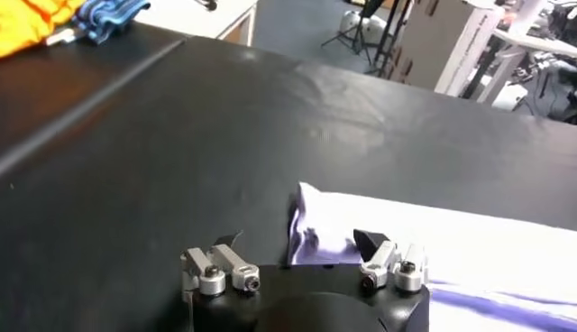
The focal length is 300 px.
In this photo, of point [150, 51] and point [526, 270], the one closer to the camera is point [526, 270].
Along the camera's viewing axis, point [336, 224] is 11 inches out.
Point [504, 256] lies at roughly 10 inches from the camera.
